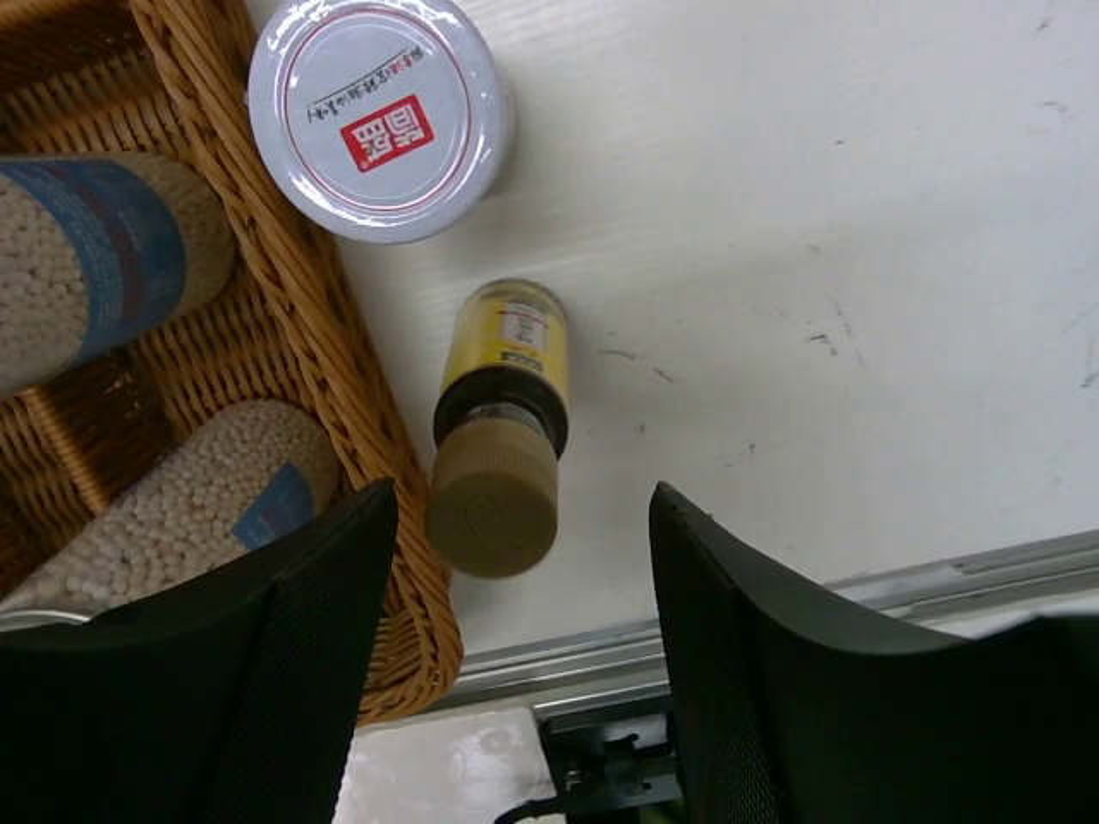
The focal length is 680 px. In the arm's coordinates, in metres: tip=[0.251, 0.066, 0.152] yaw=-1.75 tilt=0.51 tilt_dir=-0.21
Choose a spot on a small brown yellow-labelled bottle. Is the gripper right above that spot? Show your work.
Small brown yellow-labelled bottle: pixel (502, 412)
Where the gripper would land: (521, 496)
Error right in the picture ~ -0.005 m
Error up in the picture ~ 0.013 m
Picture right, in the arm's axes = (cos(yaw), sin(yaw)) = (cos(-1.75), sin(-1.75)) = (-0.178, -0.984)
Picture up, in the arm's axes = (-sin(yaw), cos(yaw)) = (0.984, -0.178)
Move = error right * picture right + error up * picture up = -0.005 * (-0.178, -0.984) + 0.013 * (0.984, -0.178) = (0.014, 0.003) m
New position = tip + move = (0.251, 0.066) + (0.014, 0.003) = (0.265, 0.069) m
Length of the move = sqrt(0.014**2 + 0.003**2) = 0.014 m
Lined up (within 0.02 m)? 0.014 < 0.02, so yes
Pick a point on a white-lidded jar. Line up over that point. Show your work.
White-lidded jar: pixel (380, 103)
Where the gripper would land: (521, 496)
Error right in the picture ~ -0.034 m
Error up in the picture ~ 0.082 m
Picture right, in the arm's axes = (cos(yaw), sin(yaw)) = (cos(-1.75), sin(-1.75)) = (-0.178, -0.984)
Picture up, in the arm's axes = (-sin(yaw), cos(yaw)) = (0.984, -0.178)
Move = error right * picture right + error up * picture up = -0.034 * (-0.178, -0.984) + 0.082 * (0.984, -0.178) = (0.087, 0.019) m
New position = tip + move = (0.251, 0.066) + (0.087, 0.019) = (0.338, 0.085) m
Length of the move = sqrt(0.087**2 + 0.019**2) = 0.089 m
Lined up before the move (within 0.02 m)? 0.089 >= 0.02, so no
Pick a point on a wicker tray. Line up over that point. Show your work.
Wicker tray: pixel (100, 76)
Where the gripper would land: (521, 496)
Error right in the picture ~ -0.152 m
Error up in the picture ~ 0.097 m
Picture right, in the arm's axes = (cos(yaw), sin(yaw)) = (cos(-1.75), sin(-1.75)) = (-0.178, -0.984)
Picture up, in the arm's axes = (-sin(yaw), cos(yaw)) = (0.984, -0.178)
Move = error right * picture right + error up * picture up = -0.152 * (-0.178, -0.984) + 0.097 * (0.984, -0.178) = (0.123, 0.132) m
New position = tip + move = (0.251, 0.066) + (0.123, 0.132) = (0.374, 0.198) m
Length of the move = sqrt(0.123**2 + 0.132**2) = 0.180 m
Lined up before the move (within 0.02 m)? 0.180 >= 0.02, so no
